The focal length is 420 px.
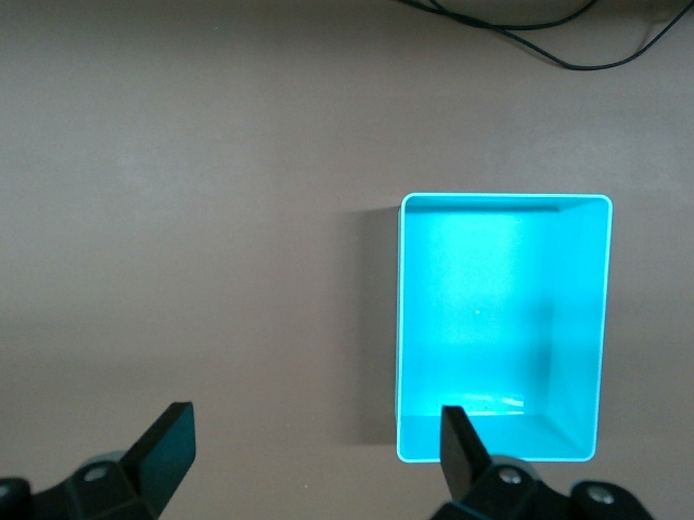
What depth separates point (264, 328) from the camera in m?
0.588

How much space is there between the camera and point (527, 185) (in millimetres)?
574

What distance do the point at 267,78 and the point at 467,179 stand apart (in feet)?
0.991

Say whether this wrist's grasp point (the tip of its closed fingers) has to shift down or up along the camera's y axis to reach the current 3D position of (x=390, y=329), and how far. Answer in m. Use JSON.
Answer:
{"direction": "down", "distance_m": 0.036}

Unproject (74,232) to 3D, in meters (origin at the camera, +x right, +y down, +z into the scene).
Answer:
(-0.379, -0.040, 0.573)

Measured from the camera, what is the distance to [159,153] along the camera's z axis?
565 mm

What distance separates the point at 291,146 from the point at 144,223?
0.227 metres

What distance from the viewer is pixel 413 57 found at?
557 millimetres

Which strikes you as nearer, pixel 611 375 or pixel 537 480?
pixel 537 480

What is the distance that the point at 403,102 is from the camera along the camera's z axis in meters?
0.562

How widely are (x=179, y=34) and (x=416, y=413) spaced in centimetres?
61.2

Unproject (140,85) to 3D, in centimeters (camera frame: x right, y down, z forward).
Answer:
(-28.0, -23.7, 55.6)

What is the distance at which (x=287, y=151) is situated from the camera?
0.566 meters

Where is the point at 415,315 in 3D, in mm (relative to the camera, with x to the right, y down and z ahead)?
(92, 76, 587)

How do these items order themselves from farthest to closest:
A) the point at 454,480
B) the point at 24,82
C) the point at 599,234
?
the point at 24,82, the point at 599,234, the point at 454,480

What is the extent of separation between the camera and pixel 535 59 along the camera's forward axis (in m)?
0.559

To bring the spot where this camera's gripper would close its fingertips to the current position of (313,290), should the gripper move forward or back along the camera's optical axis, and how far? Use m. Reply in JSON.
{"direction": "forward", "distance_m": 0.420}

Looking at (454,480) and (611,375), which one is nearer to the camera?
(454,480)

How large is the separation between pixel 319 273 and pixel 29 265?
40.2 centimetres

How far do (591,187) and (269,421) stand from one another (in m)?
0.559

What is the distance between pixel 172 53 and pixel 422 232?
41.1 centimetres

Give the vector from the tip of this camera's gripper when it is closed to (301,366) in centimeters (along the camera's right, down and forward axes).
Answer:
(-5.7, 8.9, 42.9)

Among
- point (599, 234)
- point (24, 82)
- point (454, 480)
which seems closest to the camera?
point (454, 480)

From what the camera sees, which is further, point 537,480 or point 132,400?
point 132,400

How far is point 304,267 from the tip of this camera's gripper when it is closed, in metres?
0.423

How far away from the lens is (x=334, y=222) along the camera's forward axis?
575 millimetres

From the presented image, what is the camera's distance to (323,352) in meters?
0.592
